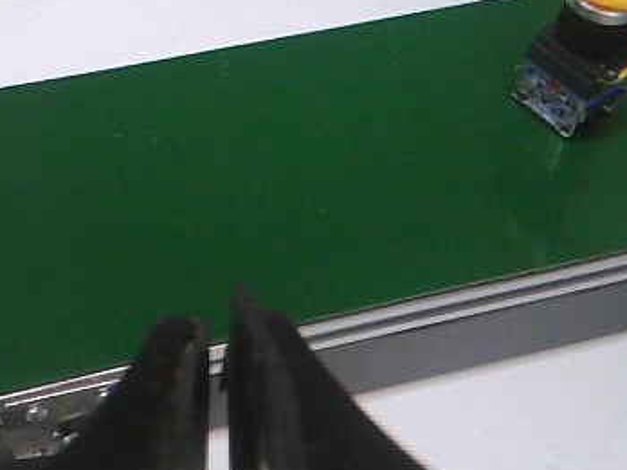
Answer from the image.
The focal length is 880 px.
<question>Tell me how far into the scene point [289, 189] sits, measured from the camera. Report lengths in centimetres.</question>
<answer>36.3 centimetres.</answer>
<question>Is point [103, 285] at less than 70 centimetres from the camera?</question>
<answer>Yes.</answer>
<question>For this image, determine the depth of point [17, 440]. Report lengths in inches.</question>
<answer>12.4 inches.</answer>
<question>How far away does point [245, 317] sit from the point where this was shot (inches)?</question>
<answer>4.6 inches.</answer>
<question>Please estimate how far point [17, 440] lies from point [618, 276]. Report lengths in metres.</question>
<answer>0.235 metres.</answer>
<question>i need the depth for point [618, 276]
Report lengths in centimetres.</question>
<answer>36.0 centimetres.</answer>
